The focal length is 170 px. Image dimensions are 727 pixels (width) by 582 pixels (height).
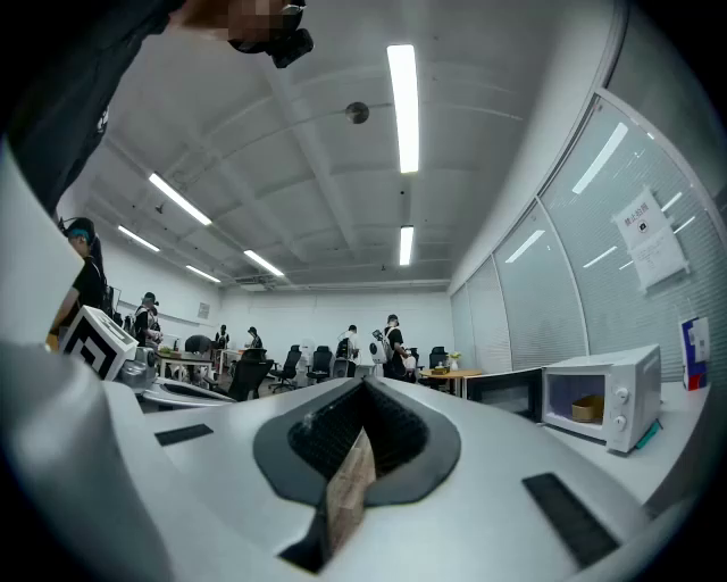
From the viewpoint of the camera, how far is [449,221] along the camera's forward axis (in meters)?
3.090

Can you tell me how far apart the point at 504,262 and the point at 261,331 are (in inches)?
229.94

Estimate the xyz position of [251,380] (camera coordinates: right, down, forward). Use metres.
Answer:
(-1.218, 0.948, 1.554)

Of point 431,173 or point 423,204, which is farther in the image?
point 423,204

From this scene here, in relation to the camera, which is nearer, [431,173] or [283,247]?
[431,173]

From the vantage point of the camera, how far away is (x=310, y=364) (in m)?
4.093

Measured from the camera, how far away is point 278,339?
4527 millimetres

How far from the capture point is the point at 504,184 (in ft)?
4.902

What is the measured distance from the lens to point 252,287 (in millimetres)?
4807

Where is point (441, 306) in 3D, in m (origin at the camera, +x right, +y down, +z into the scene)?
(1.909, 0.339, 4.048)

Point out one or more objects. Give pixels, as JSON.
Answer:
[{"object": "microwave", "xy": [609, 398]}]

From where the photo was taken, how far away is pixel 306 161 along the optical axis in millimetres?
2161

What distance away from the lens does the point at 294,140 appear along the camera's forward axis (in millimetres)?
1818

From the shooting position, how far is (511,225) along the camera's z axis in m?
1.505

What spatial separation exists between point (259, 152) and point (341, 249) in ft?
9.200

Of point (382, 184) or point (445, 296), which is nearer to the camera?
point (382, 184)

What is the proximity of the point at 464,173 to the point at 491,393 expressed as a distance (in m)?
2.903

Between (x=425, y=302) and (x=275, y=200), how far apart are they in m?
4.006
